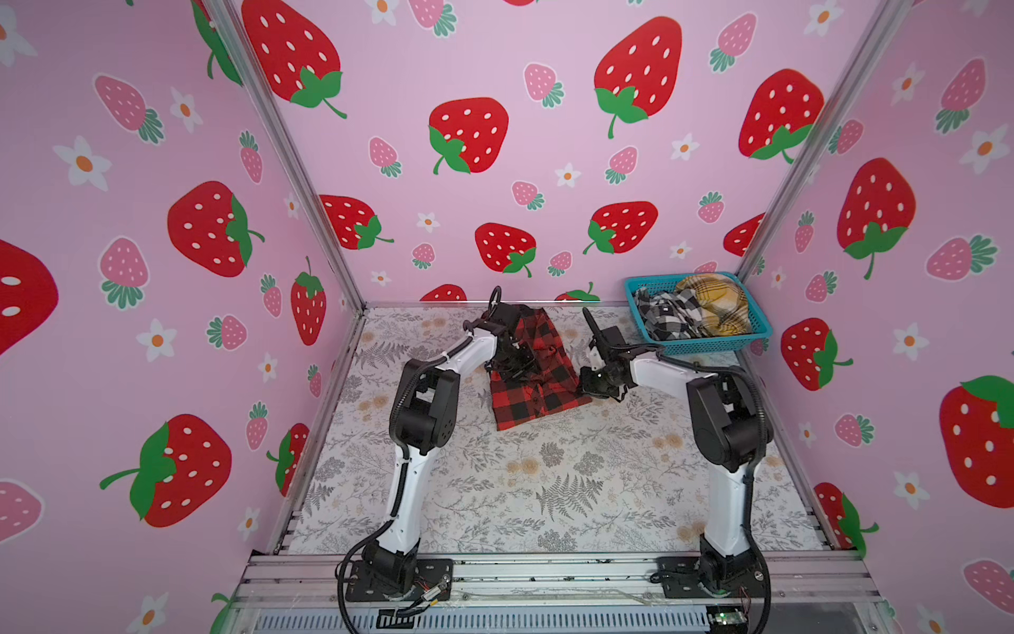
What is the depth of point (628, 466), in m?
0.904
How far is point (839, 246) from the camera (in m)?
0.823
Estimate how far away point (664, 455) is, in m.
0.919
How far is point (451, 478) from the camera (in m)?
0.885
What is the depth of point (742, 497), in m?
0.595
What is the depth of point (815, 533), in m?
0.817
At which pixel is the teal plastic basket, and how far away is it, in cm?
(703, 312), 110.4 cm
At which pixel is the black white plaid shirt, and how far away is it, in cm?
(676, 315), 107.7 cm
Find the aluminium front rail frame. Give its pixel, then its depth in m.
(281, 593), 0.740 m
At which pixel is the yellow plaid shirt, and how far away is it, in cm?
(724, 308), 109.2 cm
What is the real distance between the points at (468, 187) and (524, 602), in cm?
92.2
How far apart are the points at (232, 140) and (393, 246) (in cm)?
42.5
